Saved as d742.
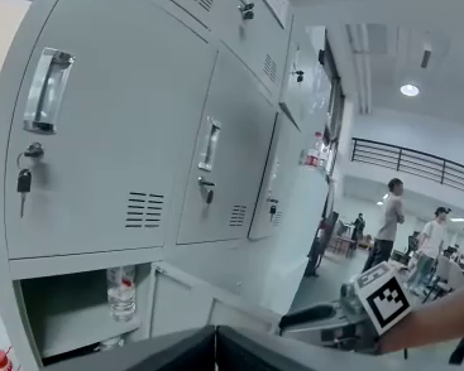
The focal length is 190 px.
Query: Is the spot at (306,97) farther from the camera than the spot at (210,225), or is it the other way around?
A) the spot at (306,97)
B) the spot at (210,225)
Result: A
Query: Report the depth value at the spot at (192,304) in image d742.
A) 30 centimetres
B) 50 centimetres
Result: A
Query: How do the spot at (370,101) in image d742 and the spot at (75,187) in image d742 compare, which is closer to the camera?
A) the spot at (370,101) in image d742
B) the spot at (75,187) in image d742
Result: B
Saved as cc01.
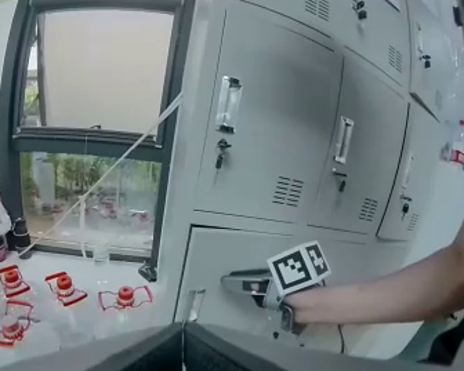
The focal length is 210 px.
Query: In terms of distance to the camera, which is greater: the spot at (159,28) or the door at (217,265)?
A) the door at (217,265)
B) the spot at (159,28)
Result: B
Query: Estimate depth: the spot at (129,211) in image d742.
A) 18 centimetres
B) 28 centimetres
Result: B
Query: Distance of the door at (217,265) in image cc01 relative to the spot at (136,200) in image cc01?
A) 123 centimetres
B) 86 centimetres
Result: B
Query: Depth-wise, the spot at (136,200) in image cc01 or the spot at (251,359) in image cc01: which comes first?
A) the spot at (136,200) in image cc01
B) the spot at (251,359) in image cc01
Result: B
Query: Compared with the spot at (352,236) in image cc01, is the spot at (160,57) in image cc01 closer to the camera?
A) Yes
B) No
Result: B
